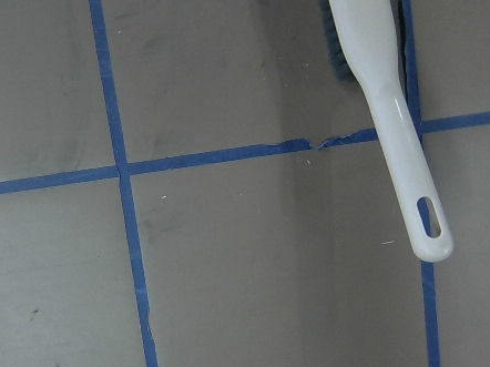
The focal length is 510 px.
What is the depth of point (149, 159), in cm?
42.0
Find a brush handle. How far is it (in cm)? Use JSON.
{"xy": [414, 184], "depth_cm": 33.6}
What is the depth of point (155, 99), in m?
0.413
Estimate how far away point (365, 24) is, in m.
0.348
